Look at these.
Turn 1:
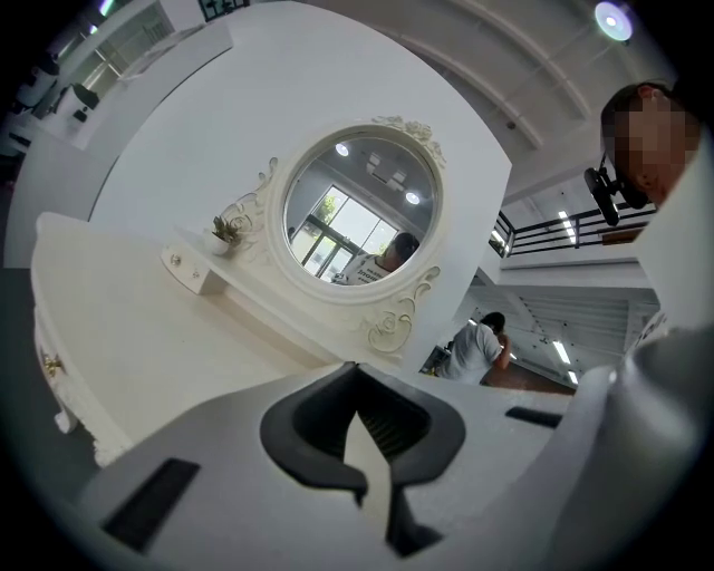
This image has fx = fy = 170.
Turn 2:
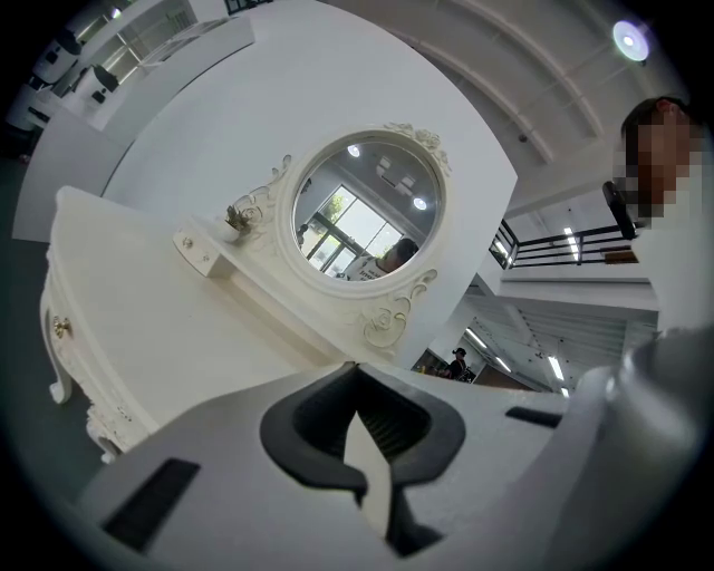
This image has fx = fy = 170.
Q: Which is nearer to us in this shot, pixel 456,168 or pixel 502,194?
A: pixel 456,168
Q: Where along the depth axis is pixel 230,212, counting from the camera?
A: 35.7 cm
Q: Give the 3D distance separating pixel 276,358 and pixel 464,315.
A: 445.2 cm
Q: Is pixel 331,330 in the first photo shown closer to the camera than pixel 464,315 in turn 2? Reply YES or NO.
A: YES
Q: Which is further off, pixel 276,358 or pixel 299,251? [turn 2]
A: pixel 299,251
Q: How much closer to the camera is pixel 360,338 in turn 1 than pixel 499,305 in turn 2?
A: 217.5 cm
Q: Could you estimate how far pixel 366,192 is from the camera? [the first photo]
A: 49.7 cm
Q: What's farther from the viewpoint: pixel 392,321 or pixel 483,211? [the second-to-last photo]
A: pixel 483,211
